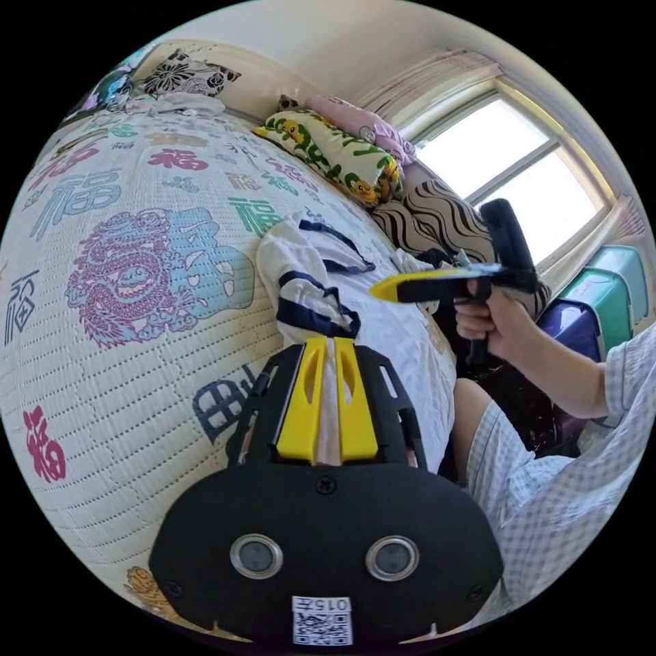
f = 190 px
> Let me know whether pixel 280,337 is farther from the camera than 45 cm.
nope
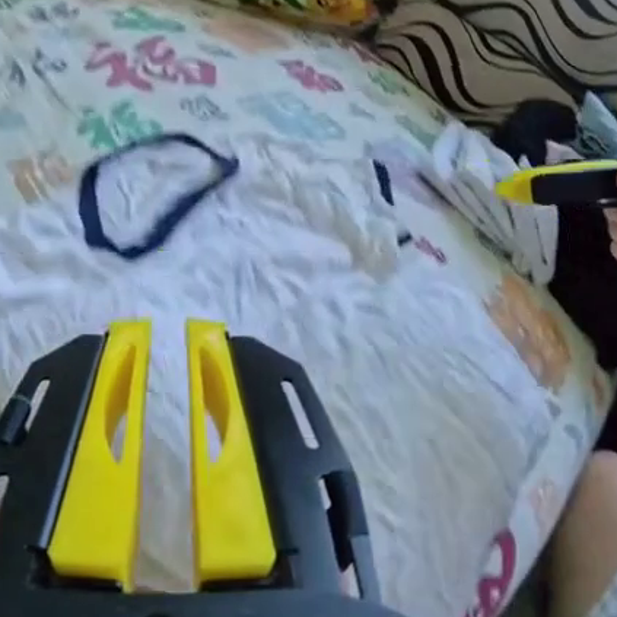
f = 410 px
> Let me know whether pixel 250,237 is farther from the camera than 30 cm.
yep
